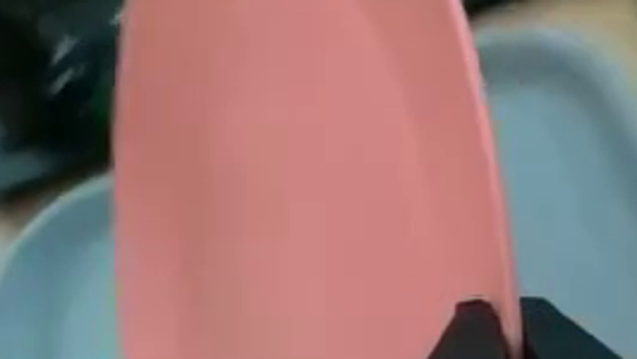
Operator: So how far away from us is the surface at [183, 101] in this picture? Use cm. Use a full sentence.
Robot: The z-distance from the camera to the surface at [183, 101] is 20.8 cm.
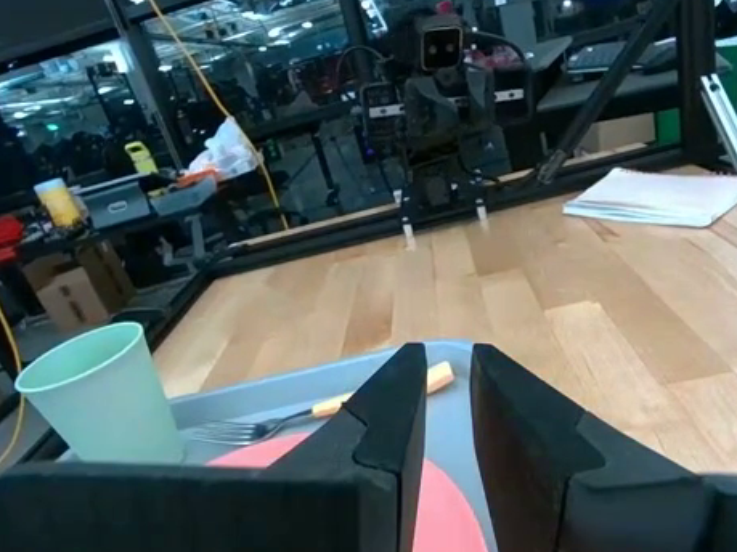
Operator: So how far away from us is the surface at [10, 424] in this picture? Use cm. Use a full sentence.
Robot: The z-distance from the camera to the surface at [10, 424] is 264.6 cm.
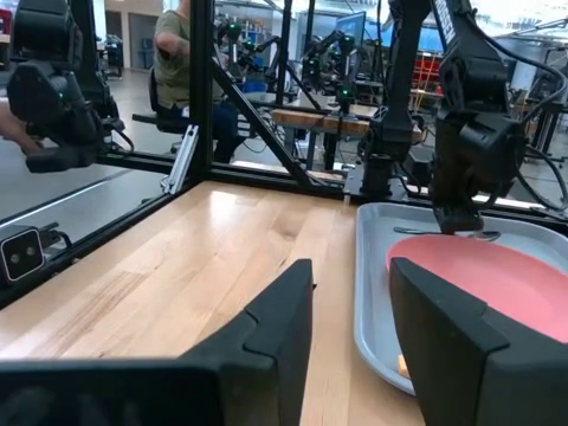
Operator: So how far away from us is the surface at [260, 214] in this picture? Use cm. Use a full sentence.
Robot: The z-distance from the camera to the surface at [260, 214] is 63.5 cm.
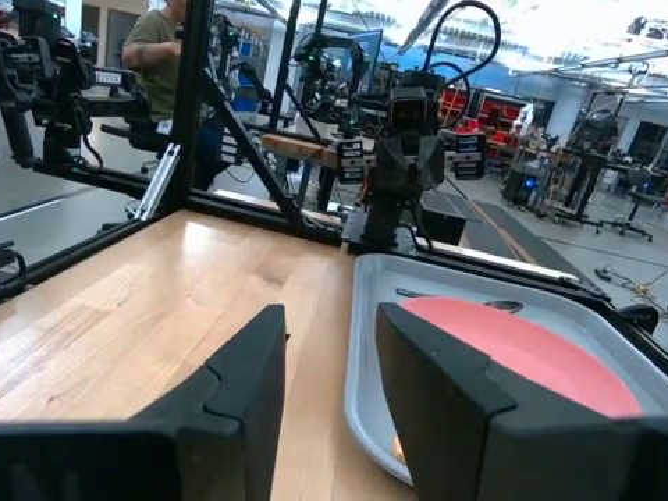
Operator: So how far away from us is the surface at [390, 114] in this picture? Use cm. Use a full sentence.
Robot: The z-distance from the camera to the surface at [390, 114] is 57.7 cm.
